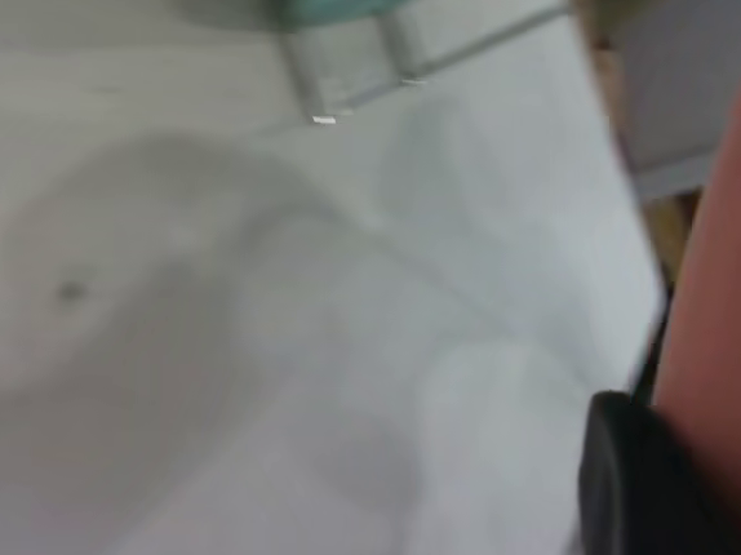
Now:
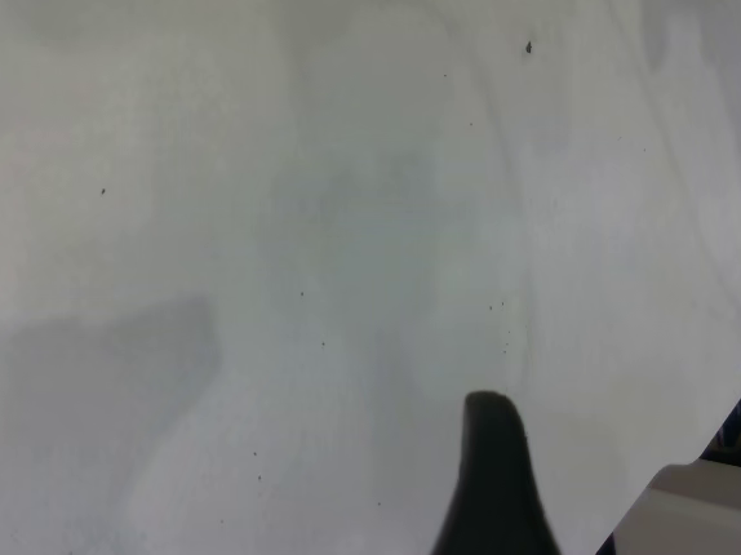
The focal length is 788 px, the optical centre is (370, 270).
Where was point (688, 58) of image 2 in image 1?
[378, 193]
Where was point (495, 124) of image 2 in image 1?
[37, 395]
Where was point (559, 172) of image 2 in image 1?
[192, 407]
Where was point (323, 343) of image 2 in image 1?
out of view
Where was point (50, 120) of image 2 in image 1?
out of view
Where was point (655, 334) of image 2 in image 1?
[422, 536]
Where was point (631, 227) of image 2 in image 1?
[344, 423]
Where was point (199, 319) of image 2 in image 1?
out of view
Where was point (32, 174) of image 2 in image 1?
out of view
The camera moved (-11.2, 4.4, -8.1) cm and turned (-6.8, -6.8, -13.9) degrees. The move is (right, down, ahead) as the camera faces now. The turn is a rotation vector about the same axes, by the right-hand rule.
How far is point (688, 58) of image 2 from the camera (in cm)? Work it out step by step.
Match in image 1: (378, 193)
Lens distortion: small
Without the rotation = (378, 193) rotated by (6.8, 6.8, 13.9) degrees = (503, 112)
Shift in x = 503 - 688 = -185 px
Pixels from centre = 503 - 370 = 133 px
Depth = (focal length * move right - pixels from centre * move ahead) / shift = (788 * (-11.2) - 133 * (-8.1)) / (-185) = (-8825.6 - (-1077.3)) / (-185) = -7748.3 / (-185) = 41.9 cm
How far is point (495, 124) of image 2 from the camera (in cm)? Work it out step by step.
Match in image 1: (37, 395)
Lens distortion: small
Without the rotation = (37, 395) rotated by (6.8, 6.8, 13.9) degrees = (135, 230)
Shift in x = 135 - 495 = -360 px
Pixels from centre = 135 - 370 = -235 px
Depth = (focal length * move right - pixels from centre * move ahead) / shift = (788 * (-11.2) - (-235) * (-8.1)) / (-360) = (-8825.6 - 1903.5) / (-360) = -10729.1 / (-360) = 29.8 cm
